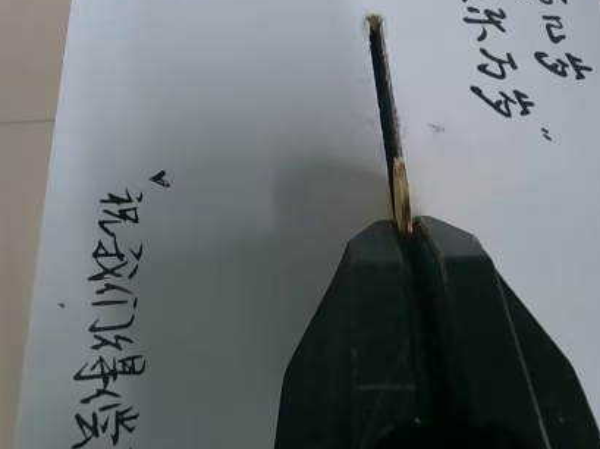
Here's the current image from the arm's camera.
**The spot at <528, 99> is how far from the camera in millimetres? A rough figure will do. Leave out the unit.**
132

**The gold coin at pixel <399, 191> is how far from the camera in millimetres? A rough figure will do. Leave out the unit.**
101

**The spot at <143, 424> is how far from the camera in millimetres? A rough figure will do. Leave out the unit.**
95

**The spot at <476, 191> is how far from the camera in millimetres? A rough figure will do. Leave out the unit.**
119

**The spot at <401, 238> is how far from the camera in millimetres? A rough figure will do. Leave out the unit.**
86

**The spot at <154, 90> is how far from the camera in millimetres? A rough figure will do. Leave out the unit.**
121

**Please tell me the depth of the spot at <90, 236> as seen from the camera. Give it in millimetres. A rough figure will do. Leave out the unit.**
107

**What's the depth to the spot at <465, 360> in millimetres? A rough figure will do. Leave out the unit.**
62

